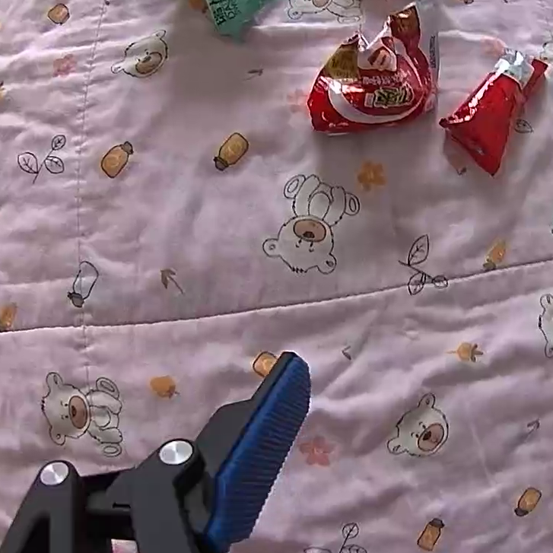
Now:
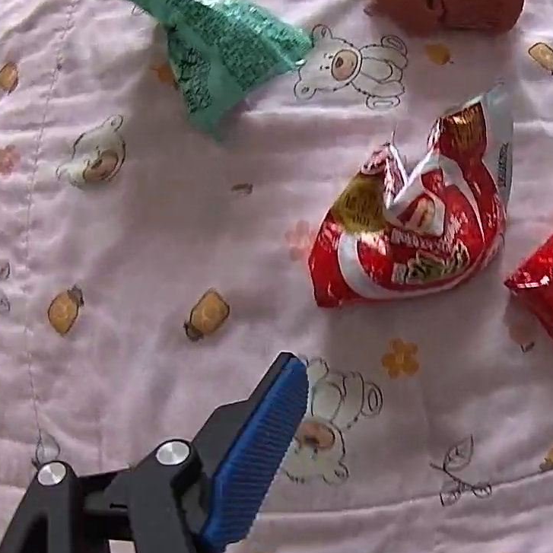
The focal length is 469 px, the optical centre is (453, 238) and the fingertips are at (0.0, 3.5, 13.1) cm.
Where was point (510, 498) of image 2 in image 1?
[464, 291]
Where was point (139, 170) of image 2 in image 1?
[178, 64]
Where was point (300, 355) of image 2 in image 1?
[299, 174]
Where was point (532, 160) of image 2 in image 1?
[453, 54]
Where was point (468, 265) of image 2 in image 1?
[414, 101]
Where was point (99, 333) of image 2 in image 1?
[145, 172]
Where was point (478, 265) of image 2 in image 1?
[420, 106]
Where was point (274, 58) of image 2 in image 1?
out of view
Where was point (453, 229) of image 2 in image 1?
[402, 75]
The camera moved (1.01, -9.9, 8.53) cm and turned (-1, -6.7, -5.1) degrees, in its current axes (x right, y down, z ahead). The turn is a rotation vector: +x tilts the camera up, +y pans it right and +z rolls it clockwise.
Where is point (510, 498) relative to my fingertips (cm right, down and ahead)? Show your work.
Match in image 1: (464, 291)
Lens distortion: too large to triangulate
Depth by eye ≈ 20.5 cm
Right of the camera ≈ 2.8 cm
Down from the camera ≈ 12.9 cm
Offset = (right, down, depth) - fingertips = (2.8, 12.9, 20.5) - (0.0, 3.5, 13.1) = (2.8, 9.4, 7.4) cm
Between the fingers? no
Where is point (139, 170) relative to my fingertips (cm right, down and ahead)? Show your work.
Match in image 1: (178, 64)
Lens distortion: too large to triangulate
Depth by eye ≈ 17.9 cm
Right of the camera ≈ -14.4 cm
Down from the camera ≈ -3.1 cm
Offset = (right, down, depth) - fingertips = (-14.4, -3.1, 17.9) - (0.0, 3.5, 13.1) = (-14.4, -6.6, 4.8) cm
Between the fingers? no
